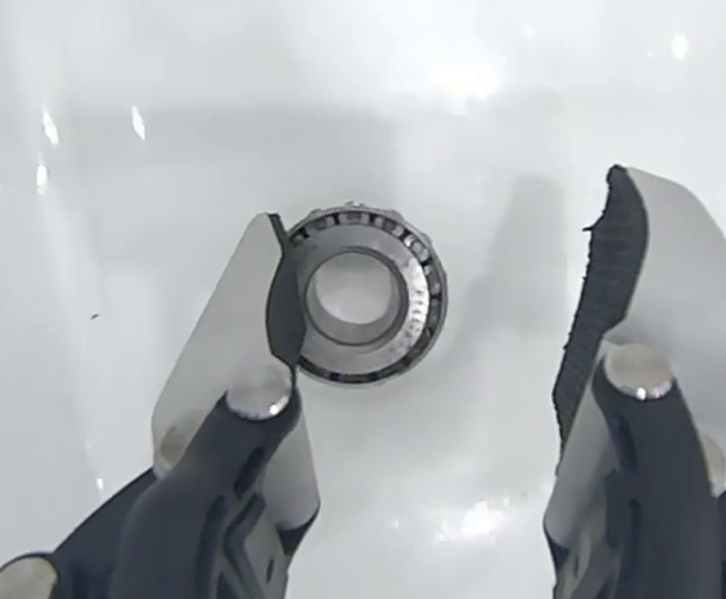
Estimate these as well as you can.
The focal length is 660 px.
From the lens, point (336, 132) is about 0.142m away.
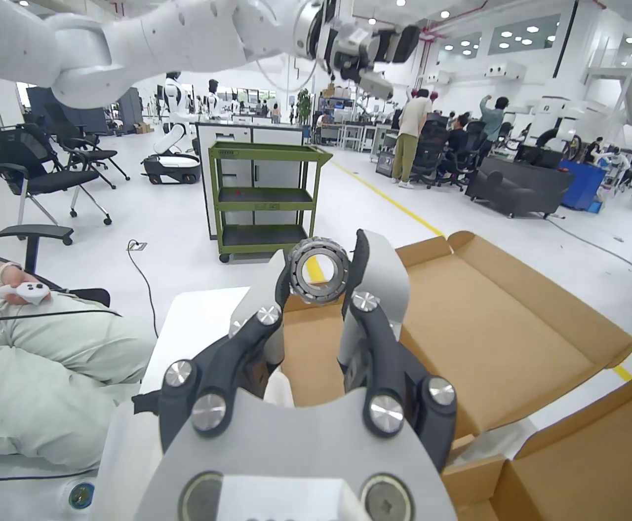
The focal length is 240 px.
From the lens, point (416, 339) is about 0.372m away.
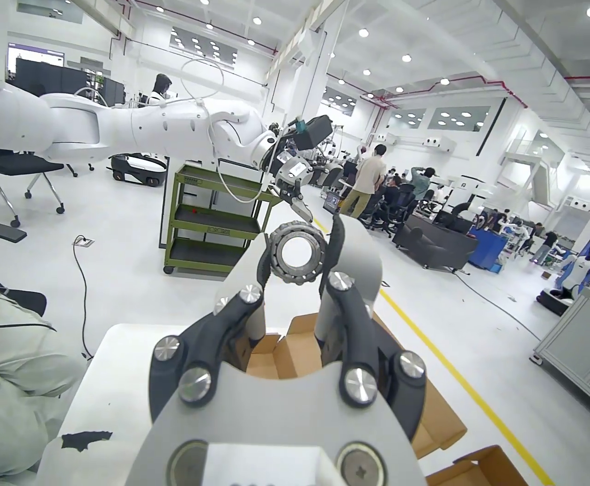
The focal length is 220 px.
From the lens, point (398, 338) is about 1.615m away.
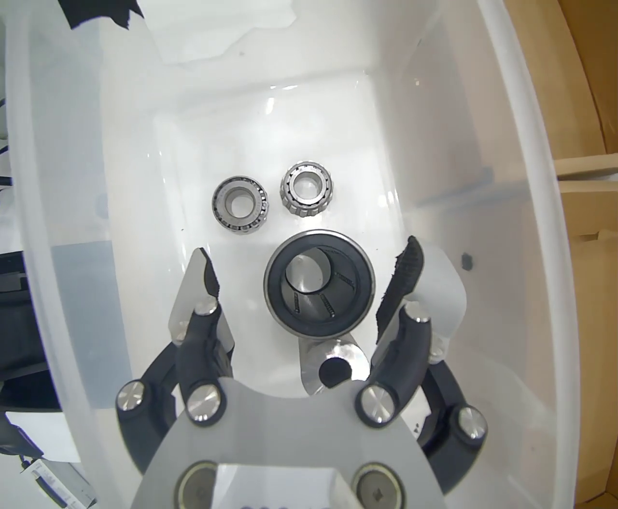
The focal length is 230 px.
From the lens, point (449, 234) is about 0.130m away.
